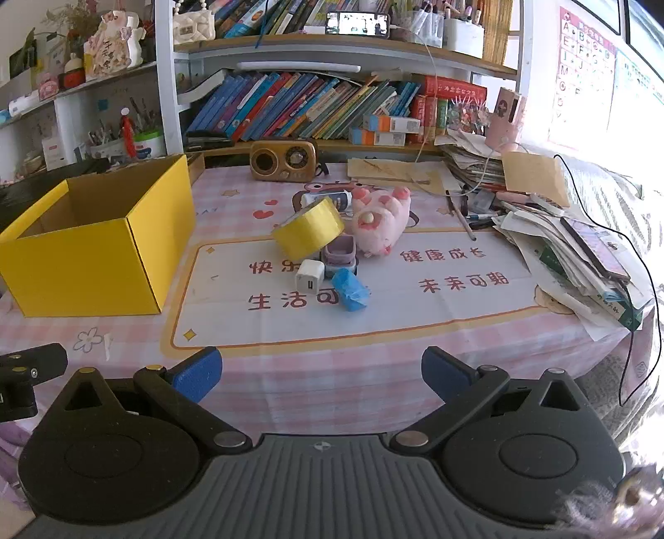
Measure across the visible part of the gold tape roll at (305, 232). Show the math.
True size ~ 7.6 cm
Edge pixels: (283, 249), (337, 210)
Size in pixels = sqrt((337 - 283)**2 + (249 - 210)**2) = 67 px
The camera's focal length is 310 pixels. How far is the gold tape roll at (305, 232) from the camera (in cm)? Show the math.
Distance = focal length * true size / size in pixels = 310 * 7.6 / 67 = 35.2 cm
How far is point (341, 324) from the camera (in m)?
0.303
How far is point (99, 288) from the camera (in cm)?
26.9
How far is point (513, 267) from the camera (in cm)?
38.7
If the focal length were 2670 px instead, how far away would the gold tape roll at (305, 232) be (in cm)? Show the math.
Distance = focal length * true size / size in pixels = 2670 * 7.6 / 67 = 302.9 cm
